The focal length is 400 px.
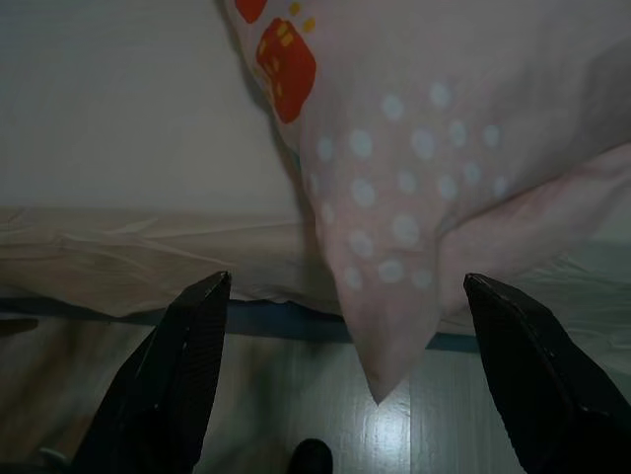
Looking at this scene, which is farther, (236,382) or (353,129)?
(236,382)

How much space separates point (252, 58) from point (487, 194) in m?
0.203

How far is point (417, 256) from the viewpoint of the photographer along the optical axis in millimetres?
213

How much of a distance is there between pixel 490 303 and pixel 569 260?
262mm

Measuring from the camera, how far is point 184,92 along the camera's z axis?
0.373 meters

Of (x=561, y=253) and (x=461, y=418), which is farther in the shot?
(x=461, y=418)

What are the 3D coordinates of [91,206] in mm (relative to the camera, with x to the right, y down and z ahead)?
(-195, -22, 344)

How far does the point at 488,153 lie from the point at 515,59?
0.050m

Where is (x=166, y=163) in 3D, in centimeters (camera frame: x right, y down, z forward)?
(-13.2, -6.0, 34.7)

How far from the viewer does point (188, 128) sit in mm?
357

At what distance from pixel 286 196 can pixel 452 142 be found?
15.1 cm

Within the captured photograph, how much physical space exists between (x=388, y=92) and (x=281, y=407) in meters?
0.594

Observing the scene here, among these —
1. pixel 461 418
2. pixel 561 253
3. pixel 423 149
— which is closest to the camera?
pixel 423 149

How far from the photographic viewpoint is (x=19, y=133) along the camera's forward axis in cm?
38.3

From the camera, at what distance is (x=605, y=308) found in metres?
0.369

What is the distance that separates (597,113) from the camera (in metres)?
0.235

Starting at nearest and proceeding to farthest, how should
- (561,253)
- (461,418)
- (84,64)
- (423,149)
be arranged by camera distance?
(423,149) < (561,253) < (84,64) < (461,418)

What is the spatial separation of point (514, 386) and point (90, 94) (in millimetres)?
437

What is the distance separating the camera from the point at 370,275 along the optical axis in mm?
221

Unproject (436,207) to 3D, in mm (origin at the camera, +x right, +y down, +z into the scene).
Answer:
(62, -13, 208)

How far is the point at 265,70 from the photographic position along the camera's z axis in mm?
282

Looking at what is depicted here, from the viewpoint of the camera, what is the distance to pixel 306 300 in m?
0.438
